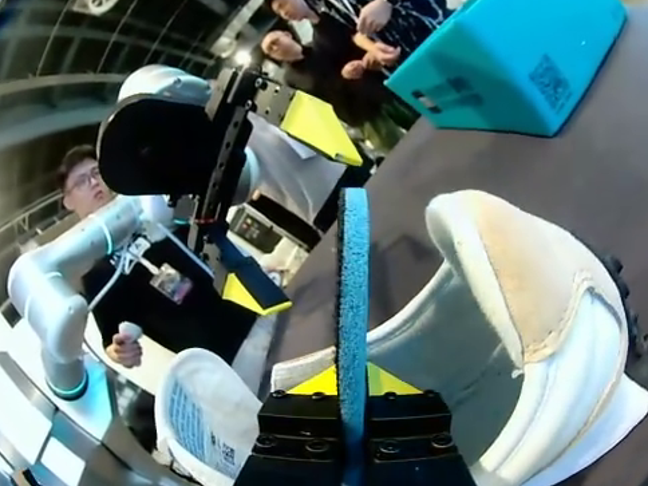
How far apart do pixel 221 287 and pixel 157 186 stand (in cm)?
8.4

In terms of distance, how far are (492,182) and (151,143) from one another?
301mm

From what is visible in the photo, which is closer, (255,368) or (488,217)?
(488,217)

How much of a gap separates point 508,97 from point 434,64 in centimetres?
10.3

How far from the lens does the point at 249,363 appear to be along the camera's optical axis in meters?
0.762

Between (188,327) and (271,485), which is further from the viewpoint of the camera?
(188,327)

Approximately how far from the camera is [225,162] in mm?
179

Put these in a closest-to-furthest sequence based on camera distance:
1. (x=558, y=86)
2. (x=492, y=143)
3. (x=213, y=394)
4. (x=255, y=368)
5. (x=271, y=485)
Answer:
(x=271, y=485)
(x=213, y=394)
(x=558, y=86)
(x=492, y=143)
(x=255, y=368)

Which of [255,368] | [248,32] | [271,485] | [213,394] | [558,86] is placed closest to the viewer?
[271,485]

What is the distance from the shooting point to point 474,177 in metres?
0.289

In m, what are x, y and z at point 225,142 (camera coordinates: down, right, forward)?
(-0.067, -0.067, 0.173)

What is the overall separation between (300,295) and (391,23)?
0.823 meters

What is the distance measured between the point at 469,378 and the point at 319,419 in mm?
100

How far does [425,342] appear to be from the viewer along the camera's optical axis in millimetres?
116

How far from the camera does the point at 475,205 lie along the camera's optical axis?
0.061m

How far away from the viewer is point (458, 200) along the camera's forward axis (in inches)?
2.60

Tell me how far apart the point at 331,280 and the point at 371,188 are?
29.6 cm

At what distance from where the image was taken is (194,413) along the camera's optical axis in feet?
0.299

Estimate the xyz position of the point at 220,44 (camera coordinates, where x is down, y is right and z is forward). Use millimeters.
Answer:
(-4222, -2333, 4639)

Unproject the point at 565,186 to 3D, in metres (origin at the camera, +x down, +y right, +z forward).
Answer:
(-0.048, 0.182, 0.154)

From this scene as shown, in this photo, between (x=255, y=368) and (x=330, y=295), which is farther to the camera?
(x=255, y=368)

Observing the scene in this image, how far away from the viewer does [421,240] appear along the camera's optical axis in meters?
0.324

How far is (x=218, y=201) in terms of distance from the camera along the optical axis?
0.632 ft
